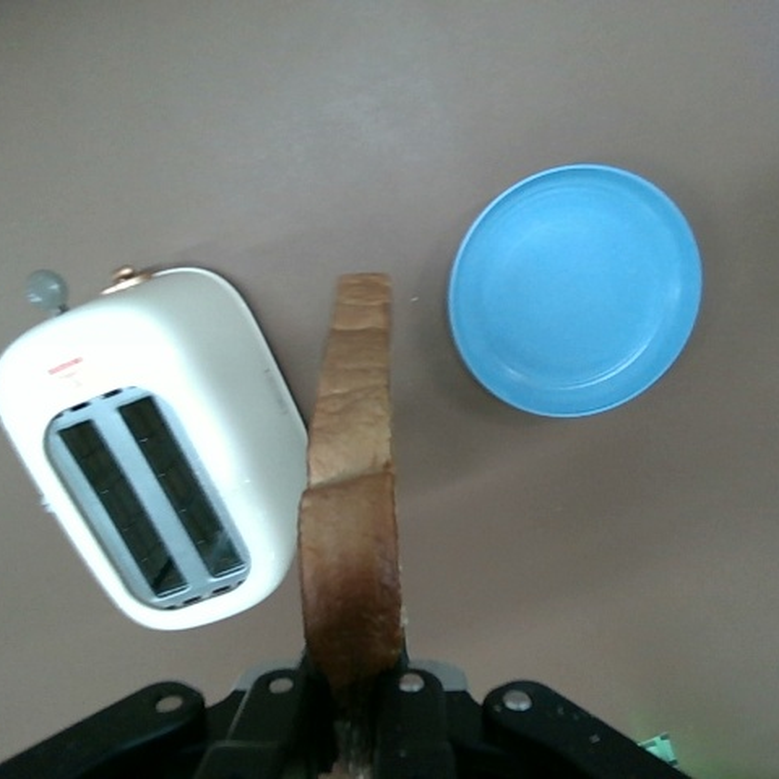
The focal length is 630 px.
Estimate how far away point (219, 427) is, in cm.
38.3
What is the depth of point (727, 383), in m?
0.542
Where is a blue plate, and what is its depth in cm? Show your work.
Position in the image: (576, 283)
Edge pixels: (450, 291), (700, 291)
Size in pixels = 700 - 450 = 250 px
Actual size ≈ 19.8 cm
Depth = focal length × actual size / size in pixels = 630 × 19.8 / 250 = 49.9 cm
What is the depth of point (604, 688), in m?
0.641
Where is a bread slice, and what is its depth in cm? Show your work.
Position in the image: (349, 526)
Edge pixels: (309, 485), (394, 481)
Size in pixels = √((394 - 309)² + (485 - 481)²) = 85 px
Actual size ≈ 1.7 cm
Depth = focal length × actual size / size in pixels = 630 × 1.7 / 85 = 12.6 cm
